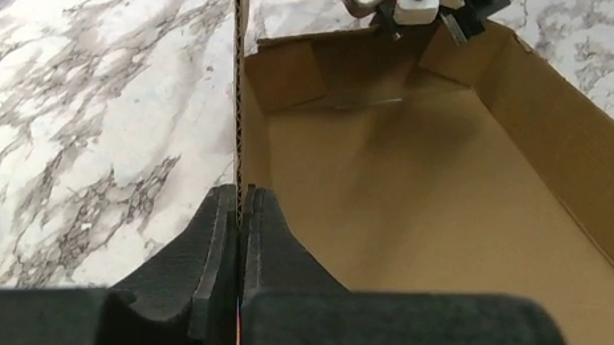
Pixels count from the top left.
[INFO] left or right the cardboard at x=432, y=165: Right.
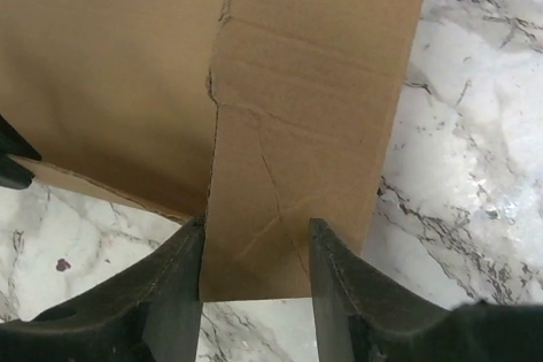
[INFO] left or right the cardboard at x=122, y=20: Left.
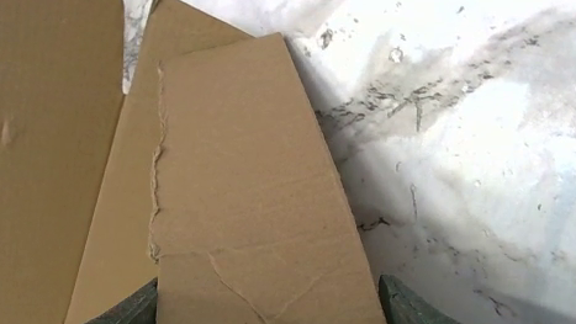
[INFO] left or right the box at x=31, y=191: Left.
